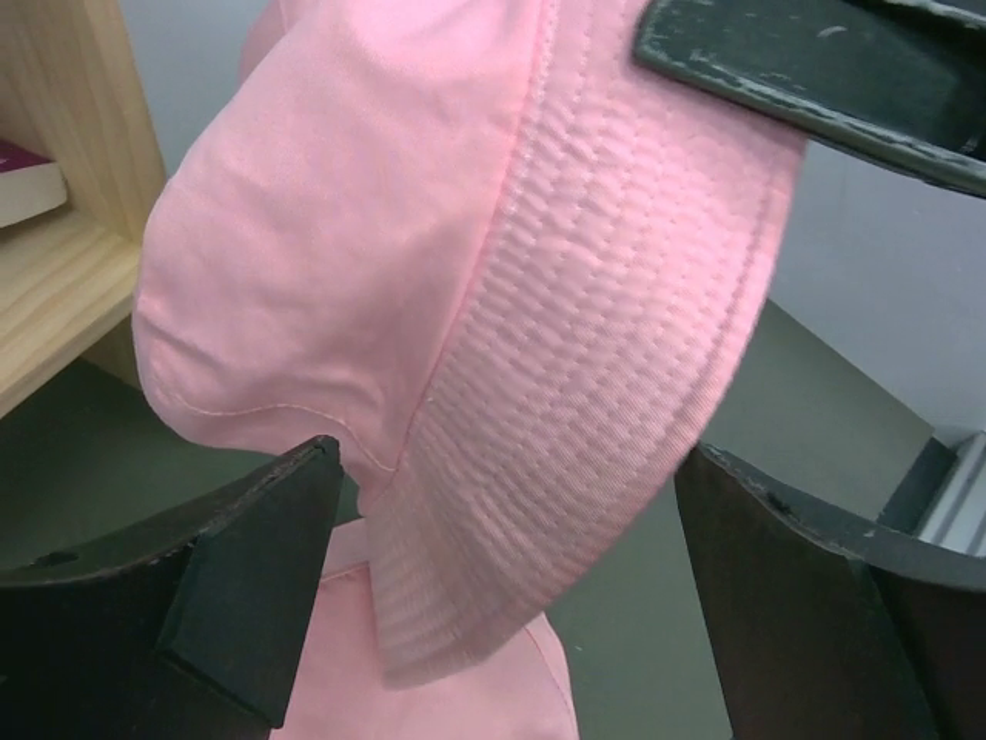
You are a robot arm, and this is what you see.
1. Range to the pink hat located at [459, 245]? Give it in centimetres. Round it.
~14 centimetres
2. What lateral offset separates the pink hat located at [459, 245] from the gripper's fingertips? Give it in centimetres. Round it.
Left: 1 centimetre
